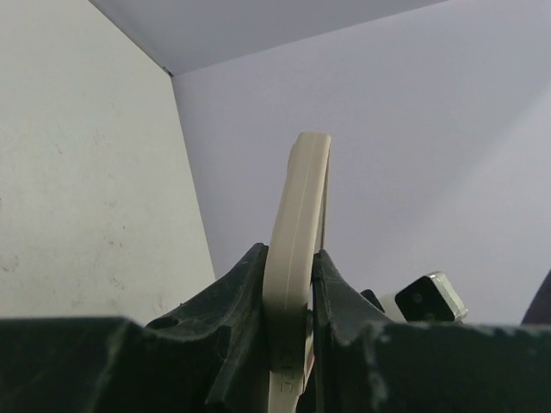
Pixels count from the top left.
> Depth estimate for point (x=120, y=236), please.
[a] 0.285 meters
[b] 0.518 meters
[b] 0.518 meters
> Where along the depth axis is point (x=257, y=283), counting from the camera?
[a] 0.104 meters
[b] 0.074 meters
[a] 0.104 meters
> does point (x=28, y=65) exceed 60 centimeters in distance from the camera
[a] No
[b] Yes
[a] No
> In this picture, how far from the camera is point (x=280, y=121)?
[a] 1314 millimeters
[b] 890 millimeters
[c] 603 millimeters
[b] 890 millimeters
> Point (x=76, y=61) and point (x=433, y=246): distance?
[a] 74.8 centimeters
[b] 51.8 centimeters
[a] 74.8 centimeters
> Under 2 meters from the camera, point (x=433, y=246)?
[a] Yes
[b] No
[a] Yes
